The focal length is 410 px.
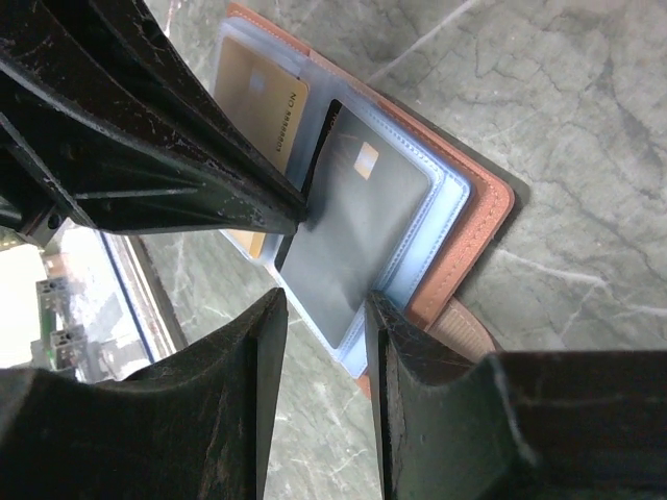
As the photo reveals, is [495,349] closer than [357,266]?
Yes

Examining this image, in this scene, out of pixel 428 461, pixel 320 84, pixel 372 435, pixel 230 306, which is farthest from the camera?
pixel 230 306

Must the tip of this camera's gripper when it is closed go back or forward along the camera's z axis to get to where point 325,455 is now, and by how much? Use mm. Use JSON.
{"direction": "forward", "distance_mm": 57}

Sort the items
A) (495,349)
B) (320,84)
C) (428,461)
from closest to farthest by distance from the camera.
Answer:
(428,461) → (495,349) → (320,84)

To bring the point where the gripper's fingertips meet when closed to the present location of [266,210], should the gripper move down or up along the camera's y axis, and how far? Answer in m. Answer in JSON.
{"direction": "up", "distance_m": 0.030}

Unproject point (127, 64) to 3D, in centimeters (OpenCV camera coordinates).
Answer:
(-6.5, -5.6, 12.4)

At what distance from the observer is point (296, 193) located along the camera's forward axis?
0.528 feet

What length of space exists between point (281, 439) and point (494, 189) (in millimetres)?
192

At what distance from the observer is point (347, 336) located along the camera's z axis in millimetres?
164

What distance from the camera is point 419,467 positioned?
0.066 metres

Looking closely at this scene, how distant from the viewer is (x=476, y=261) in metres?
0.127

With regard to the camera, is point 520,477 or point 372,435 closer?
point 520,477

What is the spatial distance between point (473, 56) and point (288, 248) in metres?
0.106

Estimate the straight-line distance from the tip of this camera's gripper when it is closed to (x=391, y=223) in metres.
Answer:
0.034

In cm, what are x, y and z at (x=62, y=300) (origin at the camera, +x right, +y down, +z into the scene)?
(-56.4, 10.8, 81.9)

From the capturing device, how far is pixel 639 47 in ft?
0.292

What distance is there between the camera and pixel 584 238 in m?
0.104

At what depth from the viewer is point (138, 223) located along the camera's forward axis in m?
0.163

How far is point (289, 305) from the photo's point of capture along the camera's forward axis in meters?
0.205

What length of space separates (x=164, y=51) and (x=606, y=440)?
0.489 ft

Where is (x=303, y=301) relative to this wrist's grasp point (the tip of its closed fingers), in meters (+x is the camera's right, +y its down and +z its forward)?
(-0.014, 0.007, 0.032)

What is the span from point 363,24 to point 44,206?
133 mm

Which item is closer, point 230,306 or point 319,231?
point 319,231

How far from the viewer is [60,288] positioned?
815mm

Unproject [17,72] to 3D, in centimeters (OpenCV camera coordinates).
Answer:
(-7.7, -4.2, 9.7)

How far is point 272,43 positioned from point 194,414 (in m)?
0.149

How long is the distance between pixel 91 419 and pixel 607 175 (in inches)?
4.39
